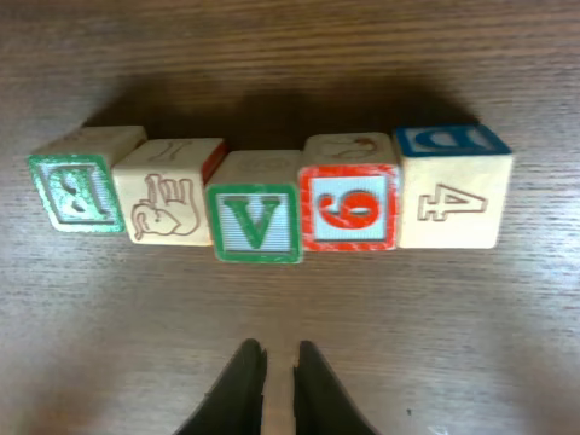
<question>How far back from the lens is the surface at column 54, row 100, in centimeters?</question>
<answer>It's about 14.7 centimeters away.</answer>
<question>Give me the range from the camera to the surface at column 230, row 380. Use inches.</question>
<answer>Roughly 2.8 inches.</answer>
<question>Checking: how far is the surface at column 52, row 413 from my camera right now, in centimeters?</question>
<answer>Roughly 25.6 centimeters.</answer>
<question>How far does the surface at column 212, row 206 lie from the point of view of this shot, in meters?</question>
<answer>It's 0.125 meters away.</answer>
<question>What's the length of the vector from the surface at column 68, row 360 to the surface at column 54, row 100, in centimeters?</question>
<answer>About 15.6 centimeters.</answer>
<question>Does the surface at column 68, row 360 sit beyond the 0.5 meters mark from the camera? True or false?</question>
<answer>False</answer>
